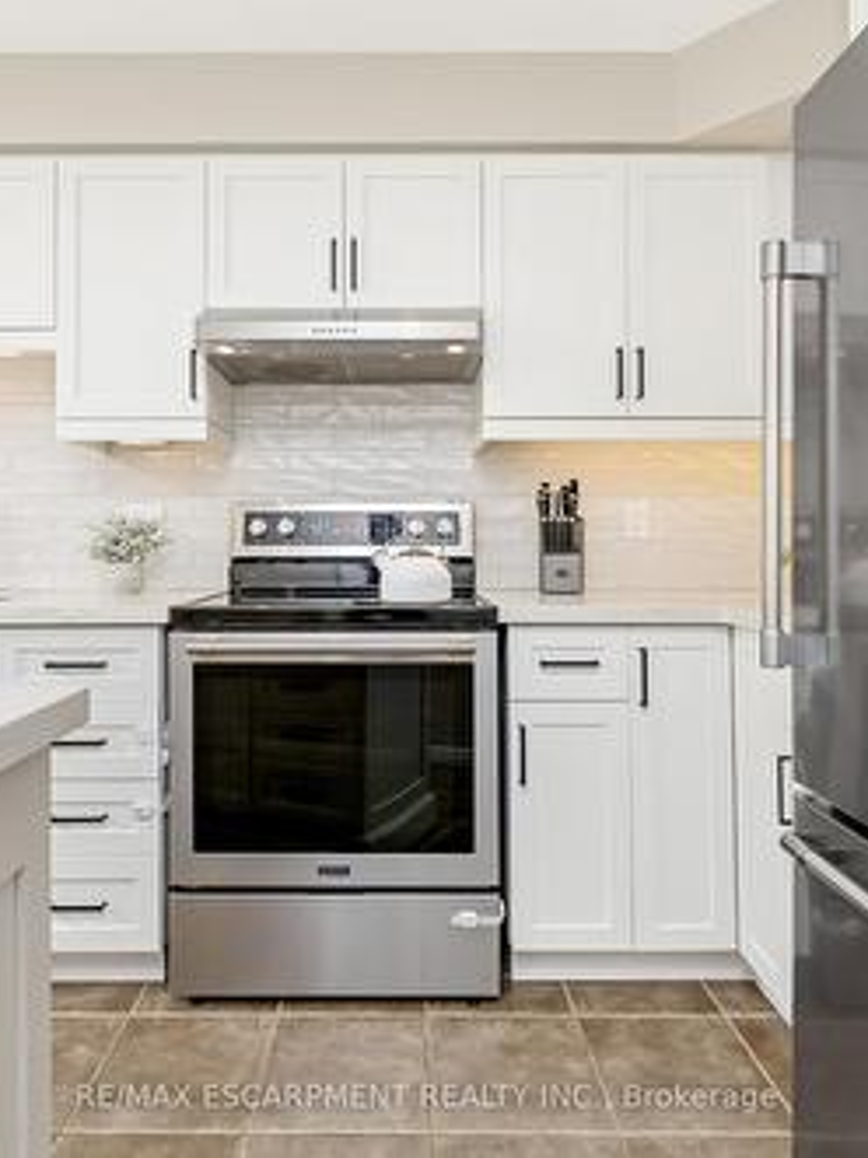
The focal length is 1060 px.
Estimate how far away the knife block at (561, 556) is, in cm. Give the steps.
Edges: (561, 518), (561, 596)
Actual size ≈ 23.2 cm
Apparent size = 596 − 518 = 78 px
Distance from the camera = focal length × actual size / apparent size = 1060 × 23.2 / 78 = 315.3 cm
